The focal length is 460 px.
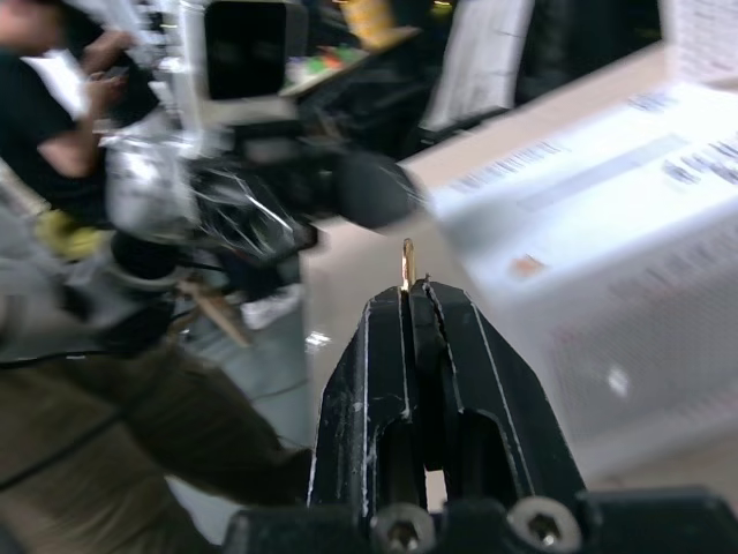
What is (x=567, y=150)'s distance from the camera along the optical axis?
0.255 m

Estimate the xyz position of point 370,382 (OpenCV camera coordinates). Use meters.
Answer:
(0.001, 0.015, 0.066)

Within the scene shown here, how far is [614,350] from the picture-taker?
0.199 metres

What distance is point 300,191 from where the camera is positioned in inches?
8.08

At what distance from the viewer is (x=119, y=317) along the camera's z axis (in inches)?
13.42

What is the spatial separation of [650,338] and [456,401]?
0.175m

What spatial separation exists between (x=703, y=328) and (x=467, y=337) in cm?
18.3

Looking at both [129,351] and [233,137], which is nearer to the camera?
[233,137]

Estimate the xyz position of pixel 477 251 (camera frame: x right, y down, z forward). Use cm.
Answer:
(5.3, -1.2, 21.5)

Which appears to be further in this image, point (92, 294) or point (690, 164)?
point (92, 294)

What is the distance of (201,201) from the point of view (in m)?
0.200

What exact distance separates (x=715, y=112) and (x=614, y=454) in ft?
0.580

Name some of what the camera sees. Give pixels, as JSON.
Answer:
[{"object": "person", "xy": [47, 81]}]

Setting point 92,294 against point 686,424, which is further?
point 92,294

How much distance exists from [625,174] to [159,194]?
258 millimetres

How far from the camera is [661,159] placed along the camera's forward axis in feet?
0.694

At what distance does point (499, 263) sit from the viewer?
201 mm

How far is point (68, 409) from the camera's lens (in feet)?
1.672
